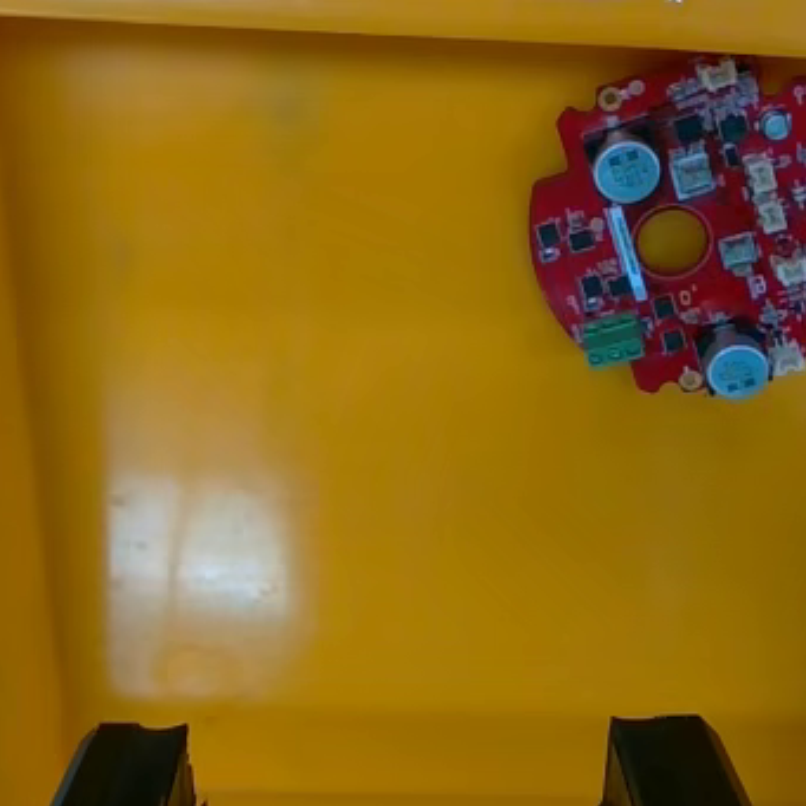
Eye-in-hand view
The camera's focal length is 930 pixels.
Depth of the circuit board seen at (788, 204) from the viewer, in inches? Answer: 9 in
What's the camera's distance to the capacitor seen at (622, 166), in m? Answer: 0.23 m
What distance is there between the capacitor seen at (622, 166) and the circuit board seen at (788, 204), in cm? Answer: 5 cm
